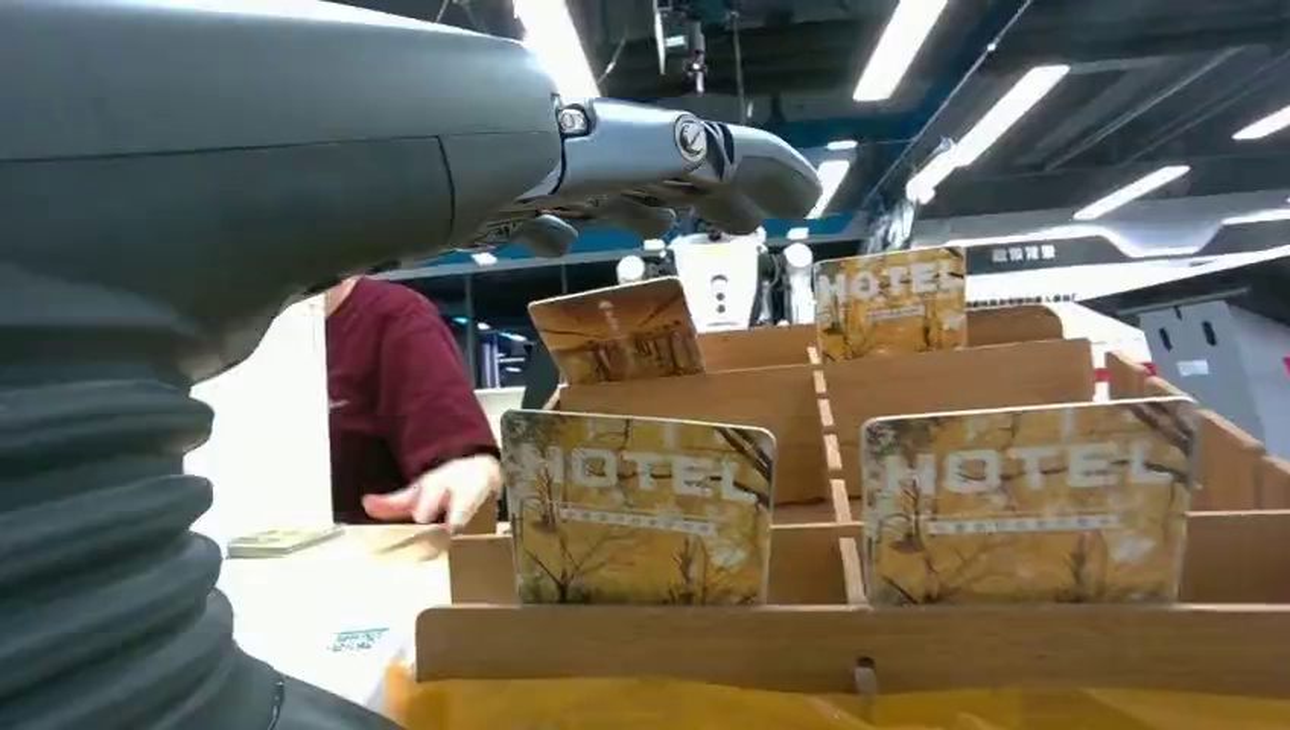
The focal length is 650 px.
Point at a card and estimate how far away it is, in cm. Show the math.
Position in the image: (638, 493)
Opposite edges: (511, 506), (771, 509)
Size in pixels = sqrt((771 - 511)^2 + (509 - 506)^2) = 260 px
Physical size: about 4.9 cm
Depth = focal length * physical size / size in pixels = 650 * 4.9 / 260 = 12.3 cm
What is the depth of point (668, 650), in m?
0.12
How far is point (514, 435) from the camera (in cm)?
12.1
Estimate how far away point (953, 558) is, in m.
0.11
